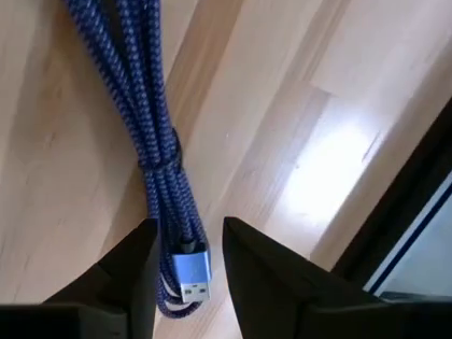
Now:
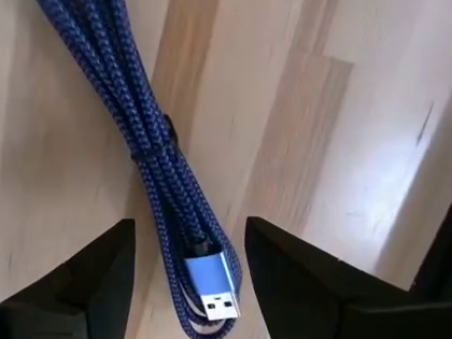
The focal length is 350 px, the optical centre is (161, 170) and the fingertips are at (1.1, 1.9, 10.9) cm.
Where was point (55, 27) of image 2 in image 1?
[84, 39]
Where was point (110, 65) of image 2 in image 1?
[137, 86]
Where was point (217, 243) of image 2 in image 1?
[202, 240]
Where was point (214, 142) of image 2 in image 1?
[208, 149]
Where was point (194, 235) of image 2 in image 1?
[184, 235]
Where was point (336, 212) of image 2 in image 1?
[292, 212]
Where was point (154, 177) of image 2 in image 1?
[158, 186]
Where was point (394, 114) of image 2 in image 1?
[350, 138]
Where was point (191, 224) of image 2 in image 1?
[182, 226]
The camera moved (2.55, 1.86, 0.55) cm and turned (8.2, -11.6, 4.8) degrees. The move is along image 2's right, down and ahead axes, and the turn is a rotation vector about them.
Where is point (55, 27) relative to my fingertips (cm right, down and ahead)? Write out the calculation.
In image 1: (84, 39)
Lens distortion: small
With the camera's turn undone = (84, 39) rotated by (-8.2, 11.6, -4.8) degrees = (150, 100)
Shift in x = 150 - 55 = 95 px
Pixels from centre = 150 - 161 = -11 px
Depth = (focal length * move right - pixels from centre * move ahead) / shift = (350 * 2.55 - (-11) * 0.55) / 95 = (892.5 - (-6.05)) / 95 = 898.55 / 95 = 9.5 cm
Right of the camera = (x - centre x) * depth / focal length = (55 - 161) * 9.5 / 350 = -2.9 cm
Down from the camera = (y - centre y) * depth / focal length = (27 - 170) * 9.5 / 350 = -3.9 cm
Offset = (right, down, depth) - fingertips = (-2.9, -3.9, 9.5) - (1.1, 1.9, 10.9) = (-4.0, -5.8, -1.4) cm
Would closing now pinch that exact spot? no
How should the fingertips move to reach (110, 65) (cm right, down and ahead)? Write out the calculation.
In image 1: (137, 86)
Lens distortion: small
With the camera's turn undone = (137, 86) rotated by (-8.2, 11.6, -4.8) degrees = (203, 137)
Shift in x = 203 - 110 = 93 px
Pixels from centre = 203 - 161 = 42 px
Depth = (focal length * move right - pixels from centre * move ahead) / shift = (350 * 2.55 - 42 * 0.55) / 93 = (892.5 - 23.1) / 93 = 869.4 / 93 = 9.3 cm
Right of the camera = (x - centre x) * depth / focal length = (110 - 161) * 9.3 / 350 = -1.4 cm
Down from the camera = (y - centre y) * depth / focal length = (65 - 170) * 9.3 / 350 = -2.8 cm
Offset = (right, down, depth) - fingertips = (-1.4, -2.8, 9.3) - (1.1, 1.9, 10.9) = (-2.5, -4.7, -1.6) cm
Would closing now pinch that exact spot? no
